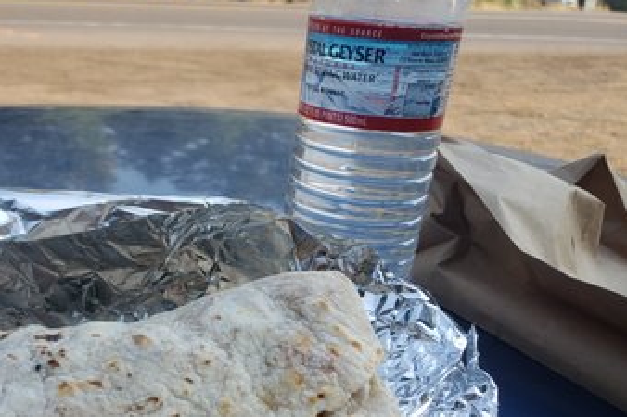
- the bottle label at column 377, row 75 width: 6.1 centimeters
